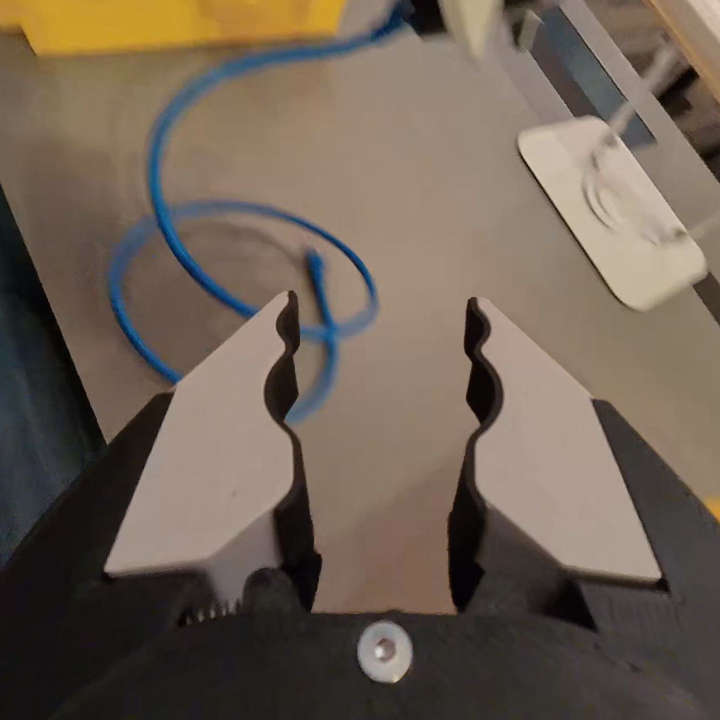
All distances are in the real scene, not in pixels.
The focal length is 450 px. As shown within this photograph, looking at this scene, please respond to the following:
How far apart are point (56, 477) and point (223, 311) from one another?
14.2 cm

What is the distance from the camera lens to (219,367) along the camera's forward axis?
0.101 m

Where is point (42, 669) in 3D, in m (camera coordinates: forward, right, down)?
(0.055, -0.036, 0.035)

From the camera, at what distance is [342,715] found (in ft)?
0.153

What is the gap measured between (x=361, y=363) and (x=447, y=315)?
91 mm

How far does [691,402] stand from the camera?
425 millimetres

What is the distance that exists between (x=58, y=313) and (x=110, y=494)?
0.272 m

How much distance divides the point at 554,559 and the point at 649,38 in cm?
291.6

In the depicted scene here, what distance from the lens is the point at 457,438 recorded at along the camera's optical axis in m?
0.343

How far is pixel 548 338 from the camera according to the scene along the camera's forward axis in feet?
1.315

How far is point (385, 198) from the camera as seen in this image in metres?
0.401

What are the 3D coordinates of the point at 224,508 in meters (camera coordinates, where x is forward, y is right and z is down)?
(0.071, -0.020, 0.022)

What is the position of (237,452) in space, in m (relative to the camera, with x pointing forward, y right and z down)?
(0.080, -0.021, 0.016)

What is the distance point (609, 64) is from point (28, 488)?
0.791 m

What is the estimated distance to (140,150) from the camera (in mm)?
347

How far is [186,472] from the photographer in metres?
0.077

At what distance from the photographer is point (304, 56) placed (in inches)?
11.05
